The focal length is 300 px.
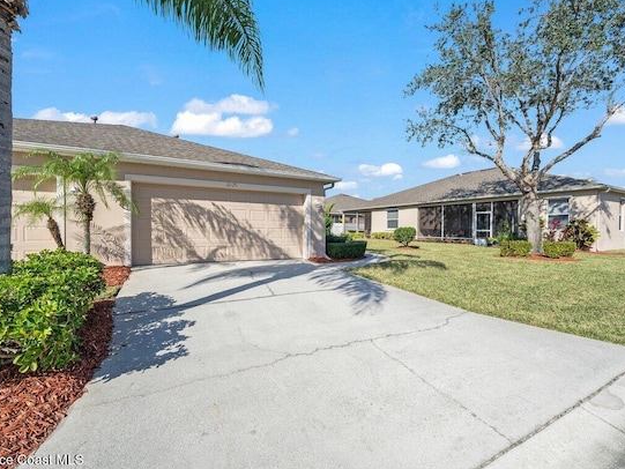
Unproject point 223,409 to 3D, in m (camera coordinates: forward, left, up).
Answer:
(2.51, 0.75, -1.47)

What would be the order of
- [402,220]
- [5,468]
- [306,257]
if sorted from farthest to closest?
1. [402,220]
2. [306,257]
3. [5,468]

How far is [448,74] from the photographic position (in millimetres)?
14375

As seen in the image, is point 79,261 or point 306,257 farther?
point 306,257

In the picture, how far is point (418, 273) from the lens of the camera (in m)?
8.60

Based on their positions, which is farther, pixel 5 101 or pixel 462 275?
pixel 462 275

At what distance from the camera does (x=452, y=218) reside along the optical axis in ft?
70.1

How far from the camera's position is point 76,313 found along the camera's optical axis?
2919mm

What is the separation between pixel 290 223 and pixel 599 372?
343 inches

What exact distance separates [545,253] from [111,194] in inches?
617

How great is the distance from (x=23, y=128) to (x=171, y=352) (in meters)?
9.64

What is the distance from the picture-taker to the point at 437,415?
2.55m

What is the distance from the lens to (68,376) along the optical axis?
2793mm

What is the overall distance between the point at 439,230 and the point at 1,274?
74.8ft

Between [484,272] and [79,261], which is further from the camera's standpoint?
[484,272]

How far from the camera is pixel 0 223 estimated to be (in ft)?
9.37

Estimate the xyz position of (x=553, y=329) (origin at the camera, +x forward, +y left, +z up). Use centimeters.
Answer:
(458, -347, -138)

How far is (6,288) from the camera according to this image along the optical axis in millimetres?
2559

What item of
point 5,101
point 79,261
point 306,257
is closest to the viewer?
point 5,101

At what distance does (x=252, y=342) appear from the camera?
386 cm

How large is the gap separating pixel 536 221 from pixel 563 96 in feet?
16.8

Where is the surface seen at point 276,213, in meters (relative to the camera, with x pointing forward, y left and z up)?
(10.68, 1.30, 0.75)

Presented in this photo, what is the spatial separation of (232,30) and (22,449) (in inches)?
233
